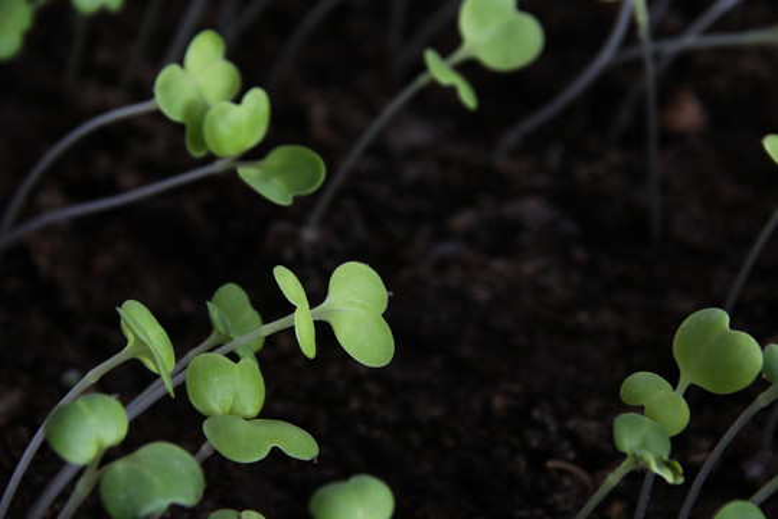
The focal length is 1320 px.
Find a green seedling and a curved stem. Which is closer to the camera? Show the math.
Green seedling: pixel (345, 313), depth ≈ 15.2 cm
Curved stem: pixel (360, 149), depth ≈ 19.9 cm
Compare the depths: 15.2 < 19.9
Closer to the camera: green seedling
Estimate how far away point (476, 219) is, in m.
0.217
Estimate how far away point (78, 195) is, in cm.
21.1
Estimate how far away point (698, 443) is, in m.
0.178
